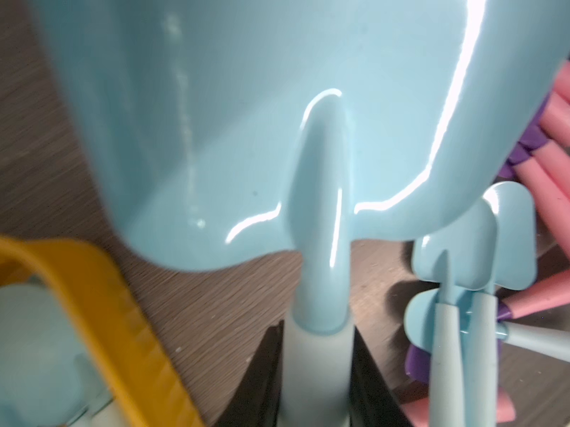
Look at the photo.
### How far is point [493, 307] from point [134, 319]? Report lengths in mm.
290mm

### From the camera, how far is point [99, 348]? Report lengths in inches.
6.0in

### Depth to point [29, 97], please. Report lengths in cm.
20.3cm

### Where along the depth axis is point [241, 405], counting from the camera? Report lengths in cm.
6.4cm

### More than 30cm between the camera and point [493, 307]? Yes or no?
no

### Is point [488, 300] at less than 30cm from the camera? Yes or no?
yes

